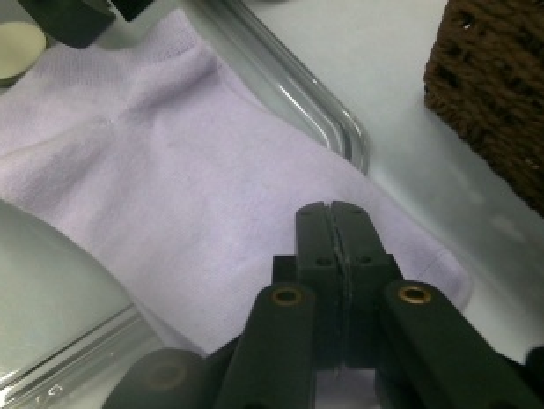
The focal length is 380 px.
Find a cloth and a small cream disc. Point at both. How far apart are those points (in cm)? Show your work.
Cloth: pixel (132, 147), depth: about 12.8 cm
Small cream disc: pixel (6, 48), depth: about 17.2 cm
Gap across the image: about 9.2 cm
Depth gap = 17.2 - 12.8 = 4.4 cm
Distance = sqrt(gap across the image^2 + depth gap^2) = sqrt(9.2^2 + 4.4^2) = 10.2 cm
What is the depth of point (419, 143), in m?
0.152
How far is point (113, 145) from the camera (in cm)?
12.6
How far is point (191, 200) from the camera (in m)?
0.118
